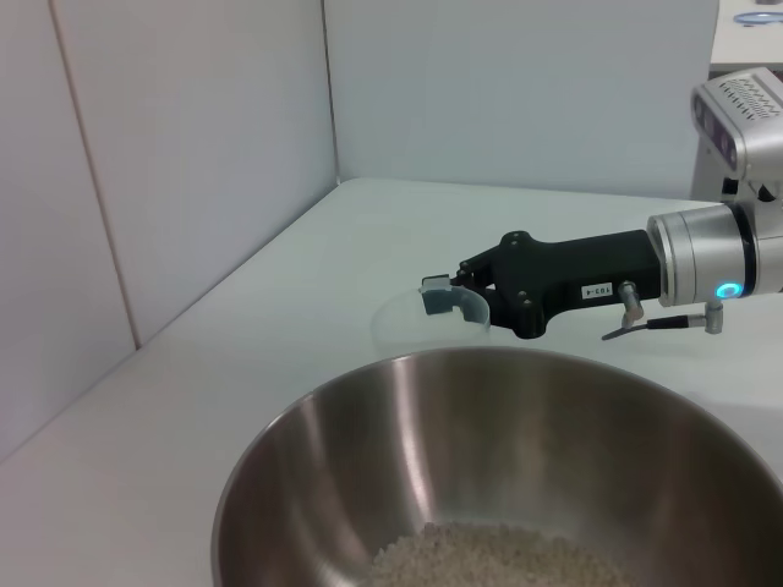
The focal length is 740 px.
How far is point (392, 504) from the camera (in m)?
0.390
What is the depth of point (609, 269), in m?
0.437
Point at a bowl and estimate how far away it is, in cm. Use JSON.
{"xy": [567, 446], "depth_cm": 38.9}
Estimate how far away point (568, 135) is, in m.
0.778
